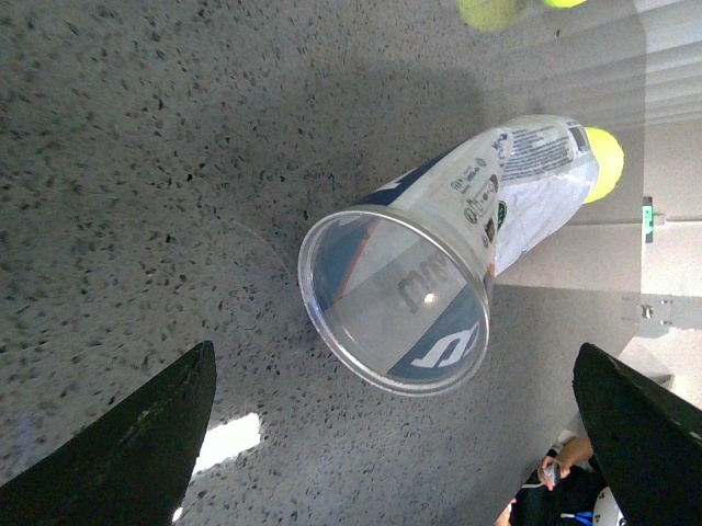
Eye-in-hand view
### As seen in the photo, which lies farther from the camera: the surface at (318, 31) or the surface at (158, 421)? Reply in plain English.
The surface at (318, 31) is farther.

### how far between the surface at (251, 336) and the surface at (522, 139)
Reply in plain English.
My estimate is 168 millimeters.

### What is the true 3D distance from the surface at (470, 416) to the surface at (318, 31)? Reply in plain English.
That's roughly 258 millimeters.

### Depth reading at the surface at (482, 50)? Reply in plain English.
The depth is 307 millimeters.

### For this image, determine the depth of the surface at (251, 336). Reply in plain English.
The camera is 158 millimeters from the surface at (251, 336).

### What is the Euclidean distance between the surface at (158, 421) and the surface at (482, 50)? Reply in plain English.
That's roughly 320 millimeters.

